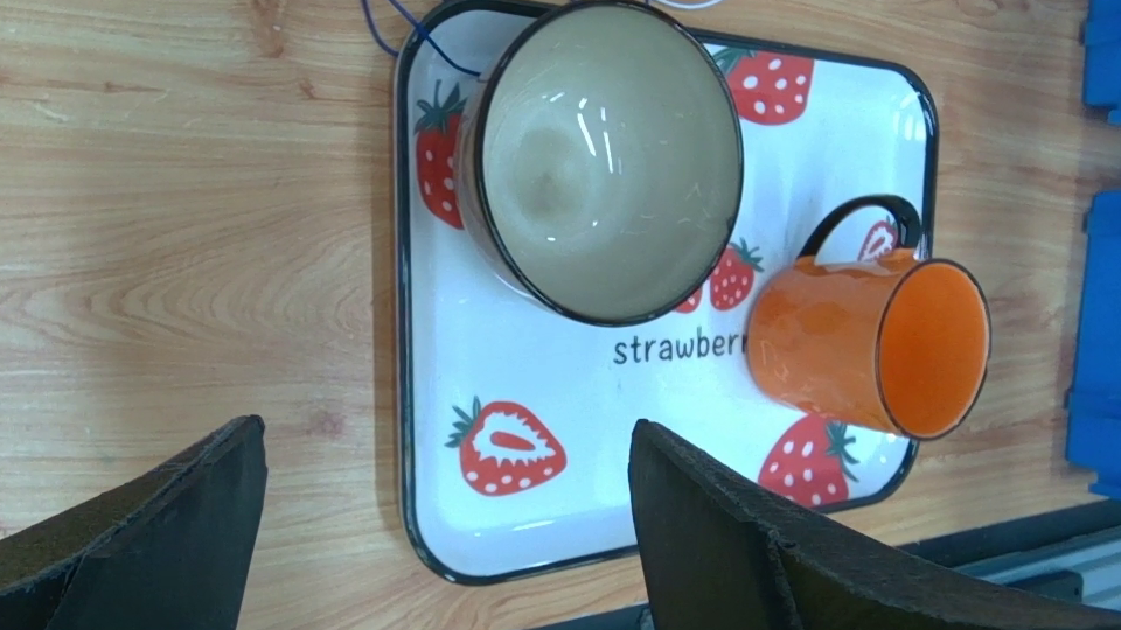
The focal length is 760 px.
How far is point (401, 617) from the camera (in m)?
0.357
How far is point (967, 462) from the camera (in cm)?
53.4
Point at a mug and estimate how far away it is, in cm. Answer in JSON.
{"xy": [834, 338], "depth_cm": 37.5}
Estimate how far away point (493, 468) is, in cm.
36.6
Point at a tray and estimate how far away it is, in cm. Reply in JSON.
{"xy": [606, 443], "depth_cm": 39.4}
